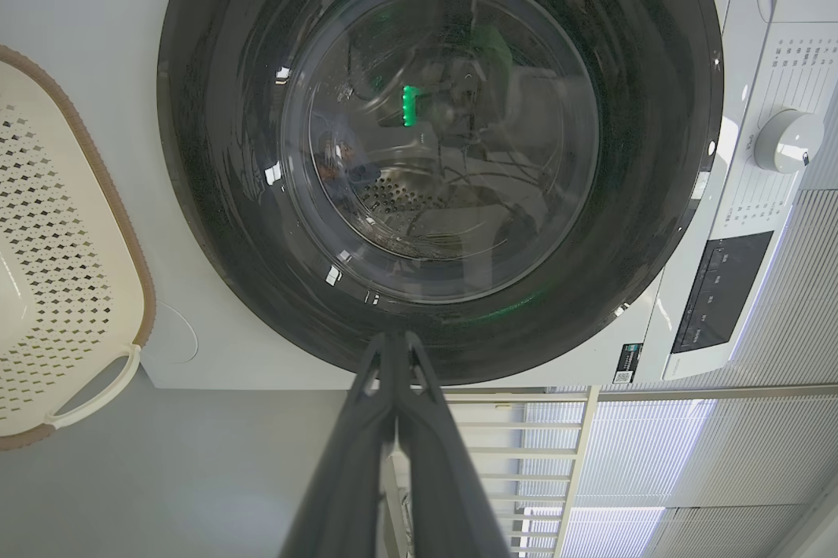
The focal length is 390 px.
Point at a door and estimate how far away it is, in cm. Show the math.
Location: (233, 236)
Edge pixels: (175, 192), (690, 192)
Apparent size = 690 - 175 = 515 px
Real size ≈ 44.8 cm
Distance from the camera = focal length · real size / apparent size = 390 · 44.8 / 515 = 33.9 cm
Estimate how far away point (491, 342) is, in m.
0.41
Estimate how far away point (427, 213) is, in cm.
41.6
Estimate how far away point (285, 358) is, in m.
0.50
